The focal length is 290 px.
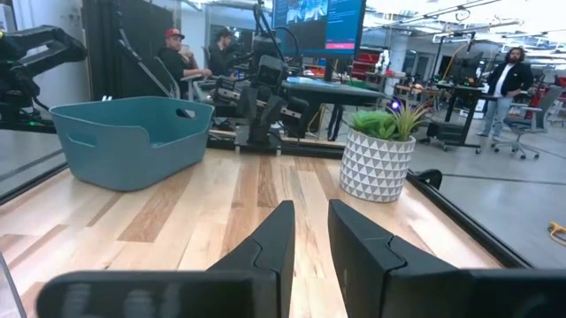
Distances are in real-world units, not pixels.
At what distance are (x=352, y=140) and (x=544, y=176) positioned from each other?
477.4 centimetres

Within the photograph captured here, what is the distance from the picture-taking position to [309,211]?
0.500 metres

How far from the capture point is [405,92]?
5012 mm

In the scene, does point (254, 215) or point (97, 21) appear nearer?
point (254, 215)

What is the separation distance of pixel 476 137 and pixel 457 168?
1.660m

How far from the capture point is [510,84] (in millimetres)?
4163

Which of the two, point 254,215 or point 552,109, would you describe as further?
point 552,109

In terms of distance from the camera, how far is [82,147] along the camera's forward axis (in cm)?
45.6

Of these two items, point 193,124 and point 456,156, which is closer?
point 193,124

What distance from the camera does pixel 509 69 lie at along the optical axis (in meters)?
4.099

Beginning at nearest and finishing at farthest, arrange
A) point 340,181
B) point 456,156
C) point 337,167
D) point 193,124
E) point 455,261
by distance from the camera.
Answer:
point 455,261
point 340,181
point 193,124
point 337,167
point 456,156

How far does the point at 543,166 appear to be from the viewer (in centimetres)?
433.8

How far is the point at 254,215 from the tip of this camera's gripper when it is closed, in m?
0.365

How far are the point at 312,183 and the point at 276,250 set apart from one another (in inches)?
21.69

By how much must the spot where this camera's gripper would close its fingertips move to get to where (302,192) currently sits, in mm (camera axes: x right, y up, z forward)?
(26, -44, 461)

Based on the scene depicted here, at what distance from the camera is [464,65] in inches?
176.32

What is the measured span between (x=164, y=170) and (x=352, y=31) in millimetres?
826

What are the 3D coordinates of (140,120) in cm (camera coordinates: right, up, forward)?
(-32.9, 9.1, 65.1)

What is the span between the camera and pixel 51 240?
350 mm

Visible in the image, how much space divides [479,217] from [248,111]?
2773mm

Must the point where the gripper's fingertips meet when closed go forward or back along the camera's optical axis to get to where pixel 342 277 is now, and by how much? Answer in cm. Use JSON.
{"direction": "back", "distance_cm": 2.3}

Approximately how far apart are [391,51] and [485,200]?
3.106 metres

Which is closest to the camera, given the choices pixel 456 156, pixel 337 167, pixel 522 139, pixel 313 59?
pixel 337 167

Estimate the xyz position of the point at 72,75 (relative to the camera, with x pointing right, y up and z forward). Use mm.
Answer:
(-2569, 1031, 3438)

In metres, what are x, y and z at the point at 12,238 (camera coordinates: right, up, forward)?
(-0.329, -0.095, 0.345)

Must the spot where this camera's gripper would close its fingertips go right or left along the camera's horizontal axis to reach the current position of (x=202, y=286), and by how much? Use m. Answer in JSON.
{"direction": "left", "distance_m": 0.021}

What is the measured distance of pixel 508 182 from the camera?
354.4 centimetres
